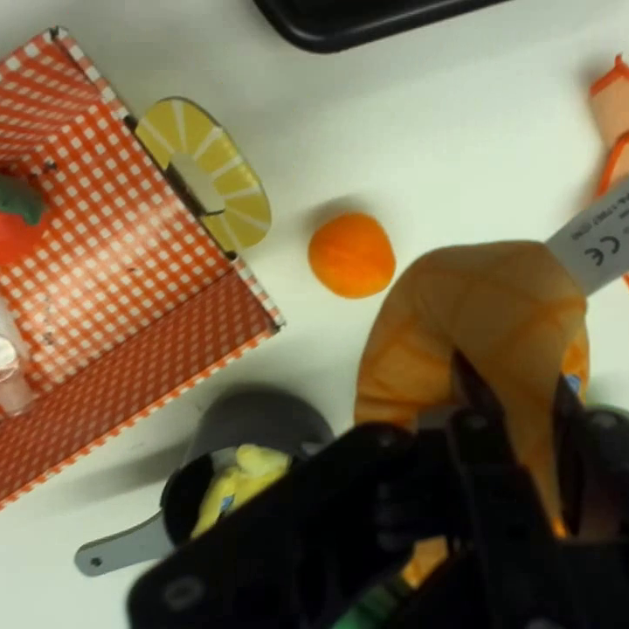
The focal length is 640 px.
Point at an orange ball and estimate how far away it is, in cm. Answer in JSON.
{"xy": [353, 255], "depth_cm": 39.7}
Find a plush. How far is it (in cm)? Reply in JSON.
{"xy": [499, 306], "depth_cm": 15.7}
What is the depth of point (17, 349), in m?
0.42
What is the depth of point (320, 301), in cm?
45.6
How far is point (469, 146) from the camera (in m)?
0.43
